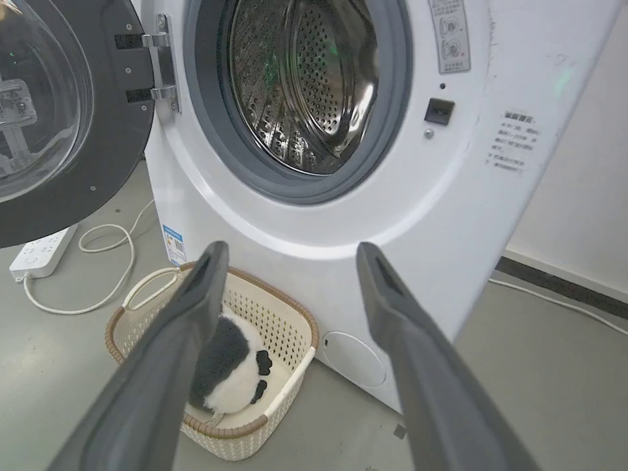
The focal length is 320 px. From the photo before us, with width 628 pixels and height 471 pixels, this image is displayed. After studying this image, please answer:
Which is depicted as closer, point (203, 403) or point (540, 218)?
point (203, 403)

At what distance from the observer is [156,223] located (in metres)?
0.93

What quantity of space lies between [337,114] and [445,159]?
0.45 metres

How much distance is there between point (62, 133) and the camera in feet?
1.36

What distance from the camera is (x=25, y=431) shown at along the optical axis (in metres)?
0.45

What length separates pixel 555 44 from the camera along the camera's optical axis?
0.23 metres

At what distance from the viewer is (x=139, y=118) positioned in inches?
18.51

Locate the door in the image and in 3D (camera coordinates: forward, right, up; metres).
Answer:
(114, 164), at (0.477, -0.316, 0.113)

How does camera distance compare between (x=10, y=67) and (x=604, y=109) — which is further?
(x=604, y=109)

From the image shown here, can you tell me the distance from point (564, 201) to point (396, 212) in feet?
1.86

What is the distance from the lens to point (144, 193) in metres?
1.07

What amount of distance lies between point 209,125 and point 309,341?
372 mm

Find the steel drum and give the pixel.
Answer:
(304, 86)

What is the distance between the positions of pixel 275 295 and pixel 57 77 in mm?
440

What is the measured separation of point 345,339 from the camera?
50.5cm

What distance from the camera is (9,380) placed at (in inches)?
20.13

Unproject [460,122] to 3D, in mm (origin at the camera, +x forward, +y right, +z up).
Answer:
(300, 131, 102)

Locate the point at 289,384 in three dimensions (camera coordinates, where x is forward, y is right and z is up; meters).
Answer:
(0.396, -0.031, -0.184)

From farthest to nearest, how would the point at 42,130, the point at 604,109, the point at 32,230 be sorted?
the point at 604,109 → the point at 32,230 → the point at 42,130

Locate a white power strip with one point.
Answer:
(43, 251)
